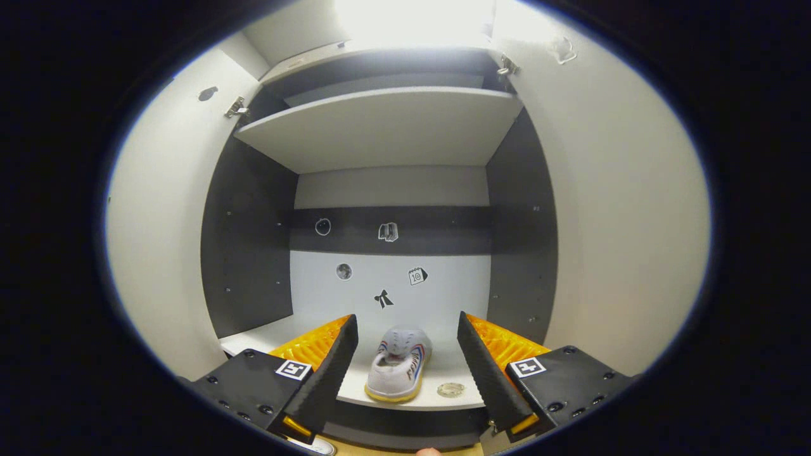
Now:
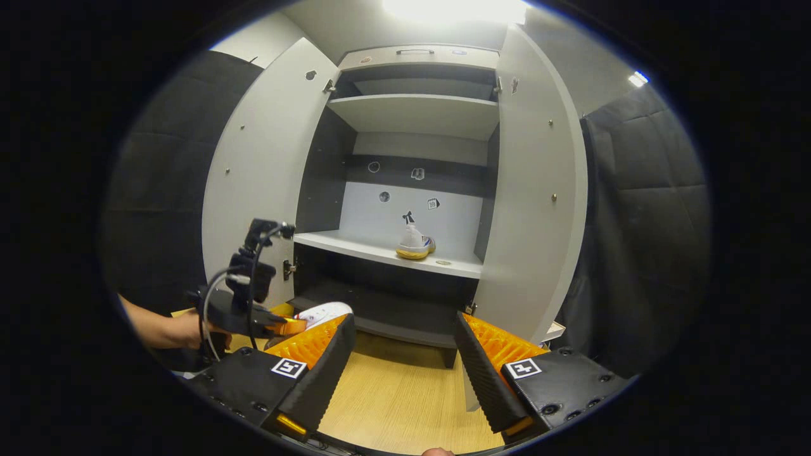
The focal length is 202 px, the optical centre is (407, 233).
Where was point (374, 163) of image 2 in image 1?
[322, 221]
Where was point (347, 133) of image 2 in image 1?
[279, 178]
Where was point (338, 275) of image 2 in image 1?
hidden
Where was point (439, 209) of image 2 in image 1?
[427, 283]
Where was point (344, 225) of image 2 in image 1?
[298, 313]
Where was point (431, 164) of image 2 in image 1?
[406, 215]
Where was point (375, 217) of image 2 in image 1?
[336, 301]
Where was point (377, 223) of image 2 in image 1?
[339, 309]
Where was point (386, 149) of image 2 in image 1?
[337, 196]
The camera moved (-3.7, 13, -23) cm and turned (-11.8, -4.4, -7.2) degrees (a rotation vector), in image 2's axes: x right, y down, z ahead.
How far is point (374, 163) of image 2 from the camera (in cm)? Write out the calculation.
Match in image 1: (322, 221)
Lens distortion: too large to triangulate
Estimated depth ~ 67.4 cm
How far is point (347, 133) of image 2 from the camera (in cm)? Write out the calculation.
Match in image 1: (279, 178)
Lens distortion: too large to triangulate
Estimated depth ~ 59.7 cm
